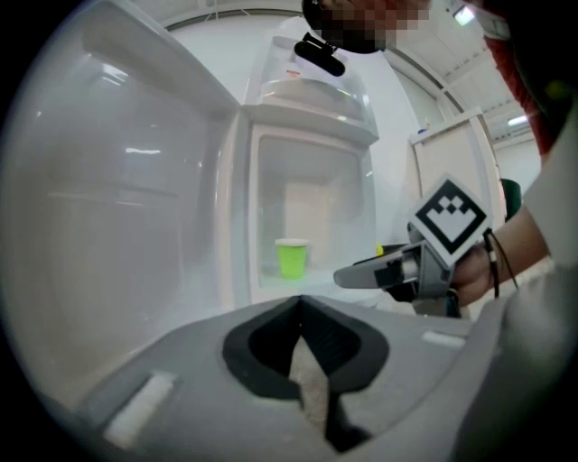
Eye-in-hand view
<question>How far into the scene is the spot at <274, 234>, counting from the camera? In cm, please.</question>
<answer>about 38.2cm</answer>
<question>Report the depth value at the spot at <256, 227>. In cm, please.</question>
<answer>about 22.0cm</answer>
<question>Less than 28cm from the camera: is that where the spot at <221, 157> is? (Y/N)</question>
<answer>Y</answer>
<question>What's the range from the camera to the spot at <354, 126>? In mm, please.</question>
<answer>about 224mm</answer>
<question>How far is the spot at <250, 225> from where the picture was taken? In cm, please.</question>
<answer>about 21.7cm</answer>
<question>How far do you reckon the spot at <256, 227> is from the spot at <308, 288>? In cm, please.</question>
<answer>about 14.5cm</answer>
